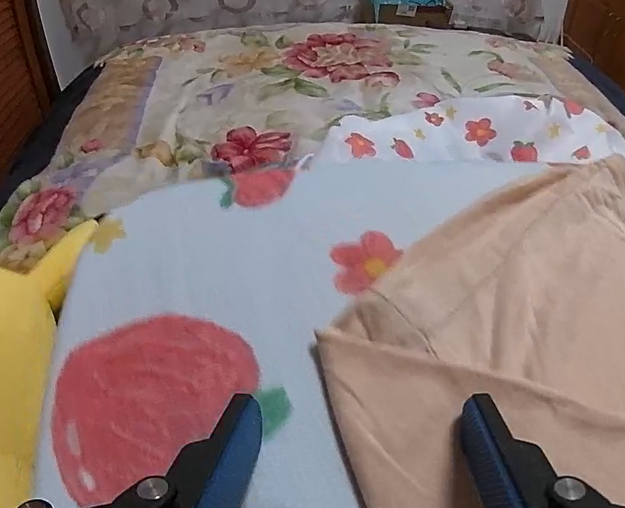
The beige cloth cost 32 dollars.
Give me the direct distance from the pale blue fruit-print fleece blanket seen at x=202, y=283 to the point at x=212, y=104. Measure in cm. I'd say 72.0cm.
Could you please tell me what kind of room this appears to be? A bedroom
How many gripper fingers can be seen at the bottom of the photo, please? Two
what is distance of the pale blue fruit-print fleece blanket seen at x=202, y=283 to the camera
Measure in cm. It's about 15.5cm away.
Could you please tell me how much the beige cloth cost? The beige cloth cost 32 dollars.
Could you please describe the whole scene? A beige cloth lies over a pale blue fabric printed with red fruit and flowers, with dark gripper fingers at the bottom edge. Part of something bright yellow shows on the left. Behind them are a white fabric with small red prints and a cream cover with large flowers.
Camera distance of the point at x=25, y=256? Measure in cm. Looks like 44.2cm.
